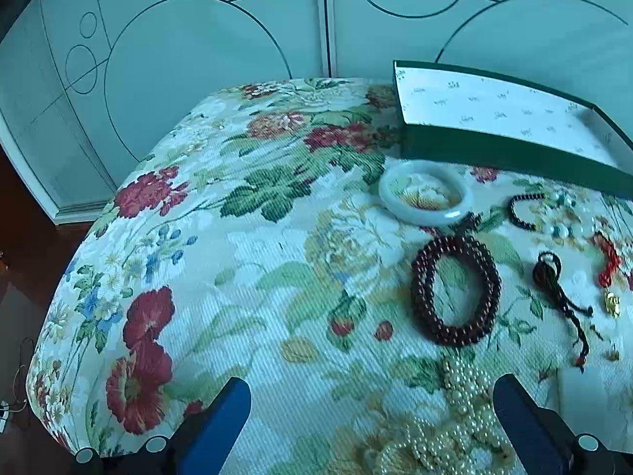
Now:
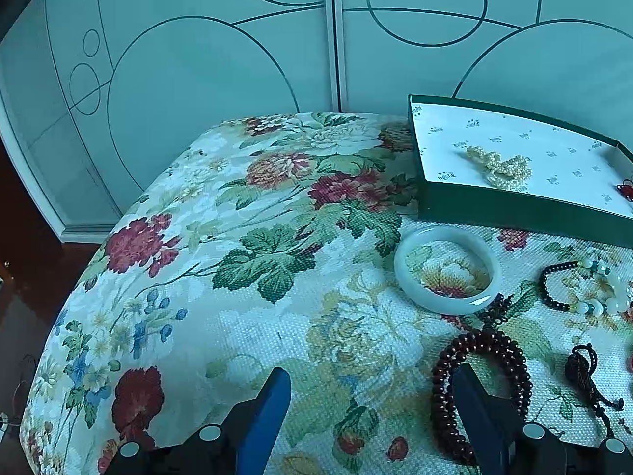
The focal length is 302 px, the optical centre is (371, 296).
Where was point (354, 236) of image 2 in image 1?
[344, 170]
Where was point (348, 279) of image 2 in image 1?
[340, 202]
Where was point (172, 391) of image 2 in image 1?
[182, 302]
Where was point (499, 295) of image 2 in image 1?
[470, 213]
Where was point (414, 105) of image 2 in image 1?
[398, 69]
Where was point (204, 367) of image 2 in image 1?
[212, 277]
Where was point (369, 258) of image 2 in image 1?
[357, 186]
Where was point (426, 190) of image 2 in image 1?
[406, 132]
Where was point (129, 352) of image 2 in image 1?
[142, 279]
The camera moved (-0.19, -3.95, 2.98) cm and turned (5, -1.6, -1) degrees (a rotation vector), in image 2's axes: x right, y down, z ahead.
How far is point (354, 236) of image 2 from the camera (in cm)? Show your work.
Same point in image 1: (344, 170)
Lens distortion: too large to triangulate
Estimated depth ~ 20.9 cm
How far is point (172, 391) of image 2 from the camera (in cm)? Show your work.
Same point in image 1: (182, 302)
Lens distortion: too large to triangulate
Estimated depth ~ 14.3 cm
